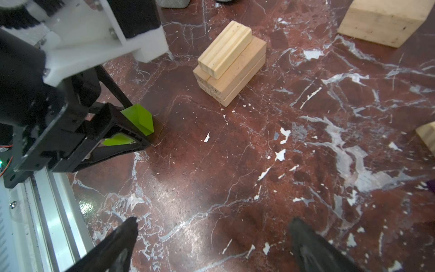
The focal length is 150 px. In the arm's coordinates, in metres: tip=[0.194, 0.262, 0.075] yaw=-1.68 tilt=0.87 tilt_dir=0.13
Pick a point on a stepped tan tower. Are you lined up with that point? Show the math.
Stepped tan tower: pixel (229, 63)
Going straight down, the gripper lands at: (228, 215)
Offset right in the picture ~ 0.014 m
Offset up in the picture ~ 0.144 m
Picture right, in the arm's axes = (cos(yaw), sin(yaw)) = (cos(-1.68), sin(-1.68)) = (-0.109, -0.994)
Picture up, in the arm's axes = (-sin(yaw), cos(yaw)) = (0.994, -0.109)
Move = offset right * picture right + offset up * picture up = 0.014 * (-0.109, -0.994) + 0.144 * (0.994, -0.109) = (0.142, -0.030) m
New position = tip + move = (0.194, 0.262) + (0.142, -0.030) = (0.336, 0.232) m
Distance to move = sqrt(0.142**2 + (-0.030)**2) = 0.145 m
Lined up (within 0.02 m)? 0.145 >= 0.02, so no
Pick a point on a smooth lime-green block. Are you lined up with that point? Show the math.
Smooth lime-green block: pixel (141, 118)
Going straight down, the gripper lands at: (228, 215)
Offset right in the picture ~ -0.100 m
Offset up in the picture ~ 0.103 m
Picture right, in the arm's axes = (cos(yaw), sin(yaw)) = (cos(-1.68), sin(-1.68)) = (-0.109, -0.994)
Picture up, in the arm's axes = (-sin(yaw), cos(yaw)) = (0.994, -0.109)
Move = offset right * picture right + offset up * picture up = -0.100 * (-0.109, -0.994) + 0.103 * (0.994, -0.109) = (0.113, 0.088) m
New position = tip + move = (0.194, 0.262) + (0.113, 0.088) = (0.307, 0.350) m
Distance to move = sqrt(0.113**2 + 0.088**2) = 0.143 m
Lined up (within 0.02 m)? 0.143 >= 0.02, so no
